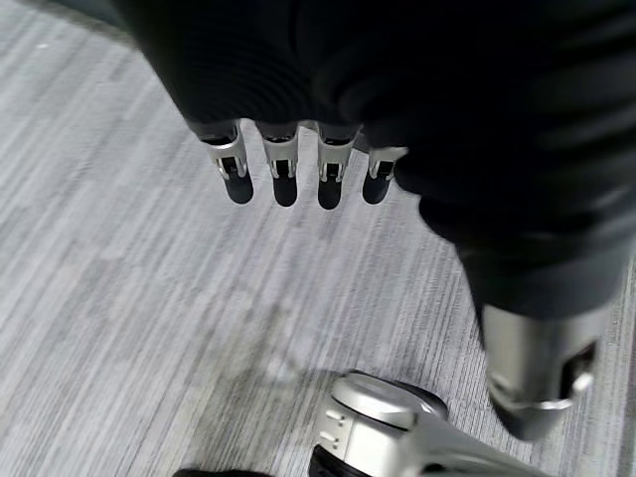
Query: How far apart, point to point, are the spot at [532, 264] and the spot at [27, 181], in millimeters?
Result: About 876 mm.
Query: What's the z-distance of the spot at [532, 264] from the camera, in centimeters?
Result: About 6.6 cm.
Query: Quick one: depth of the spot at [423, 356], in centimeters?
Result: About 64.0 cm.
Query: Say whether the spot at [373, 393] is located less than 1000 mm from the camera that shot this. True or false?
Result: True.
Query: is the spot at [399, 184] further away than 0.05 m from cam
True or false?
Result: True.
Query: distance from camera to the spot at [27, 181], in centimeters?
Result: About 63.1 cm.
